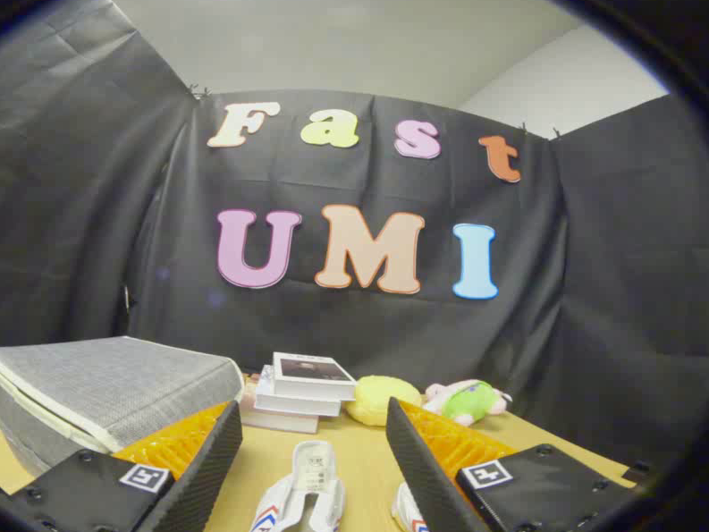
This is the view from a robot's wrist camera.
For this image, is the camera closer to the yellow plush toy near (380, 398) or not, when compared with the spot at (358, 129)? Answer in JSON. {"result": true}
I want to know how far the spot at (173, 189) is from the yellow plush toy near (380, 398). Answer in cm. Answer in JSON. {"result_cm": 111.1}
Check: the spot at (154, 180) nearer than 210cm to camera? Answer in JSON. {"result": true}
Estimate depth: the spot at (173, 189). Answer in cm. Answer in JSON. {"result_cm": 97.2}
